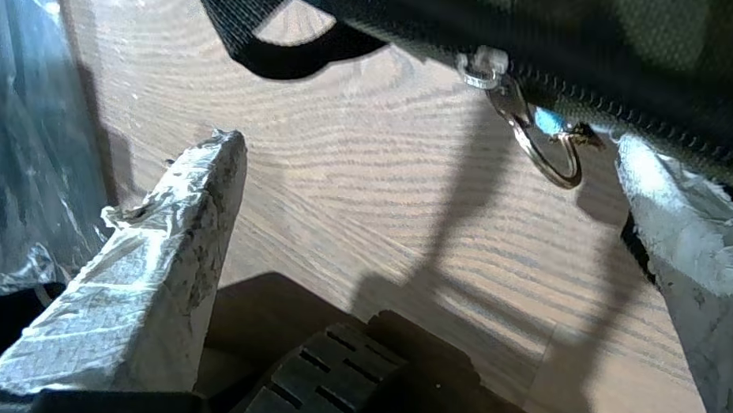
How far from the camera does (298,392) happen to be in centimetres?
29.2

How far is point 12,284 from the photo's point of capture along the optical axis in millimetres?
565

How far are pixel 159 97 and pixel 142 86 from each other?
0.87 inches

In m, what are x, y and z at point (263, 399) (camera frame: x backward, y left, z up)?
(-0.293, 0.057, -0.108)

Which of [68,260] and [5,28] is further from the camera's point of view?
[68,260]

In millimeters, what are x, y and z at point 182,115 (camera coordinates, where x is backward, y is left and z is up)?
(-421, 150, 74)

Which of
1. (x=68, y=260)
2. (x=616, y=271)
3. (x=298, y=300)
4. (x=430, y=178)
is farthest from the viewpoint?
(x=68, y=260)

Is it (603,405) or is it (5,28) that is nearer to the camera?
(603,405)

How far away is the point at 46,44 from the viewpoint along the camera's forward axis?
466 mm

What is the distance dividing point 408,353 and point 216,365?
0.503ft

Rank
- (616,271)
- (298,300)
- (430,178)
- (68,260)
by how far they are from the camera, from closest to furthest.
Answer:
1. (616,271)
2. (430,178)
3. (298,300)
4. (68,260)

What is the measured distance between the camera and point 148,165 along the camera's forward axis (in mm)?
481

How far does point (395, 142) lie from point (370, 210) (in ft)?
0.177

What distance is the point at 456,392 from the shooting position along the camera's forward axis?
0.352 m

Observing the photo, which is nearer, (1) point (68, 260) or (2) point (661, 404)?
(2) point (661, 404)

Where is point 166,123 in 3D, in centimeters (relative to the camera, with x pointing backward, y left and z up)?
(-43.8, 17.0, 7.0)

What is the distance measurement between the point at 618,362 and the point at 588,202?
94 millimetres

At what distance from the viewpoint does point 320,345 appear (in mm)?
319

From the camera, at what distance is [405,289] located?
0.345 metres

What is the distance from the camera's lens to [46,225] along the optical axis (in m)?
0.543

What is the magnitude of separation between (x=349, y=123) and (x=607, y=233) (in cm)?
16.4

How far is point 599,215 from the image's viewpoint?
9.86 inches

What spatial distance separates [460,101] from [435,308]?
0.456 ft
